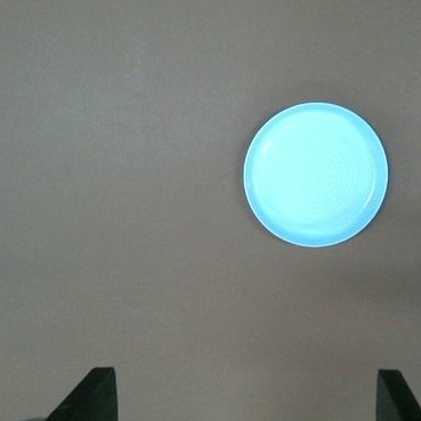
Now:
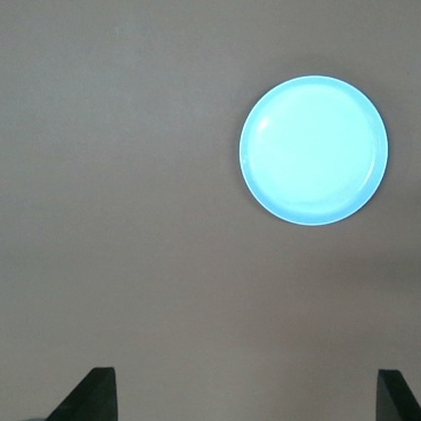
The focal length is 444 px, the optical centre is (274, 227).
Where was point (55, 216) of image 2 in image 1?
[61, 234]
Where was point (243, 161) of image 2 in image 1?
[247, 184]
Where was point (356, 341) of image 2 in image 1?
[356, 362]
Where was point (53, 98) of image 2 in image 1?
[63, 120]
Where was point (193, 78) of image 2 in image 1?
[200, 102]
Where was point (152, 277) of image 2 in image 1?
[155, 296]
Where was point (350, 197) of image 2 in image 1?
[351, 220]
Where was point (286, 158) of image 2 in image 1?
[289, 180]
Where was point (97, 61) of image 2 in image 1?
[107, 85]
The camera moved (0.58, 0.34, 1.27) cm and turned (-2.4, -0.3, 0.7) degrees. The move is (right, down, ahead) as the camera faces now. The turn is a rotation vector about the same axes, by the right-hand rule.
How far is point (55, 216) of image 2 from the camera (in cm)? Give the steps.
Match in image 1: (61, 234)
Lens distortion: small
Corrected for the turn = (61, 234) rotated by (2.4, 0.3, -0.7) degrees = (64, 218)
Parallax in x = 64 - 55 = 9 px, too small to triangulate
Estimated depth ≈ 60.7 cm
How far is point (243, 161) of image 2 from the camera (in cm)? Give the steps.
Match in image 1: (247, 184)
Lens distortion: small
Corrected for the turn = (247, 184) rotated by (2.4, 0.3, -0.7) degrees = (249, 165)
Parallax in x = 249 - 243 = 6 px, too small to triangulate
Estimated depth ≈ 56.5 cm
